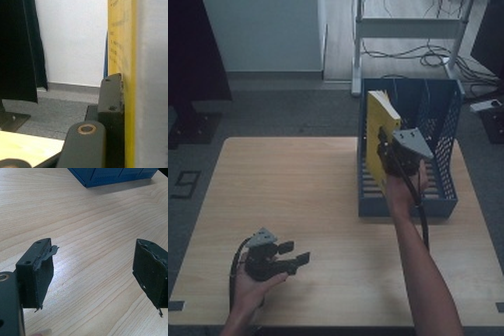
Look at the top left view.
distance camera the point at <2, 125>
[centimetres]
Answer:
About 171.3 centimetres
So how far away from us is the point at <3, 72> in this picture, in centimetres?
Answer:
About 155.1 centimetres
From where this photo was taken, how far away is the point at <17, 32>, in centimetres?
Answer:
About 138.6 centimetres
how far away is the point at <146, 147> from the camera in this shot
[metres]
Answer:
About 0.046 metres
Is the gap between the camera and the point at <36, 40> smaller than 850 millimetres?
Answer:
No
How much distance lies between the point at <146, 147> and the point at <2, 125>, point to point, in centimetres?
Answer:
About 178.3 centimetres
